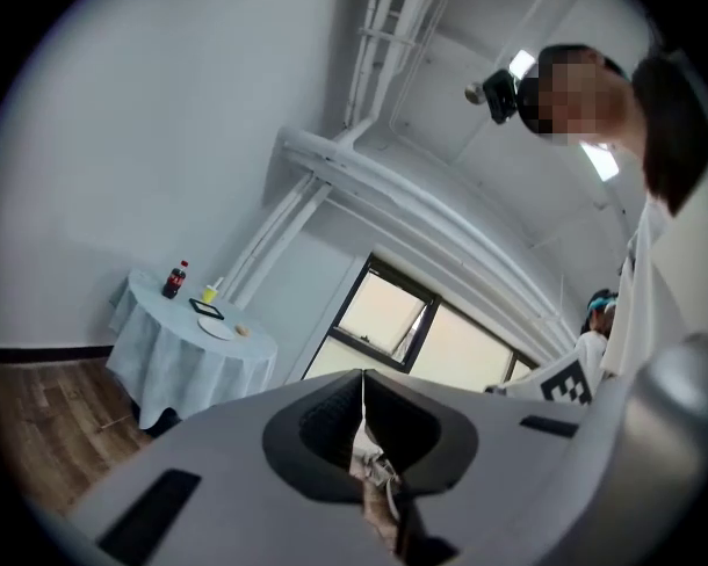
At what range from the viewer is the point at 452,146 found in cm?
152.4

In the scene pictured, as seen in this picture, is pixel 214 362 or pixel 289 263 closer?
pixel 214 362

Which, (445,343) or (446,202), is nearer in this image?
(446,202)

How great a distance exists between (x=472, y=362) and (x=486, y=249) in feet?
4.884

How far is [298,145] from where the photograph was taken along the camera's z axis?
1.163m

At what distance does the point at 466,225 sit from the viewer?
115.2 cm

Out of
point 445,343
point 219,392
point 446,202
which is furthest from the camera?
point 445,343

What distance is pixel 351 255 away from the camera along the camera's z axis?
154.7 cm

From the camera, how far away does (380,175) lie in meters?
1.131

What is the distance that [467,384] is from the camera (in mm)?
1782

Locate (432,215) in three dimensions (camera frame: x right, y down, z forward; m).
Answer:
(0.578, -0.506, 1.193)

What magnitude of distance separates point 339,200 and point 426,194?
0.828 meters

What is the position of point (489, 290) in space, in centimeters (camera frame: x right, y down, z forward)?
(146.7, 7.6, 162.8)

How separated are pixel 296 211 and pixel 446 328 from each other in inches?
77.78

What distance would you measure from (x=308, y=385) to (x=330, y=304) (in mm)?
1377

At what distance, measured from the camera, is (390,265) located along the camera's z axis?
185.2cm

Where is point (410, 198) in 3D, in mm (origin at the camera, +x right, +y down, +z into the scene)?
(406, -614, 1176)

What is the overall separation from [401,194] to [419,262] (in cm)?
70.0

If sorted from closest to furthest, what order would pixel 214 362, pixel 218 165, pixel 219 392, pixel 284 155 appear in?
1. pixel 214 362
2. pixel 219 392
3. pixel 218 165
4. pixel 284 155

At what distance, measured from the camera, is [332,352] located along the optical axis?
168.5 cm

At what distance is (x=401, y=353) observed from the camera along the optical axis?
187.8 centimetres

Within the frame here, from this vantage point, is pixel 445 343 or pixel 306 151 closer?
pixel 306 151

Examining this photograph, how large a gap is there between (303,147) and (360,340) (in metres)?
1.833
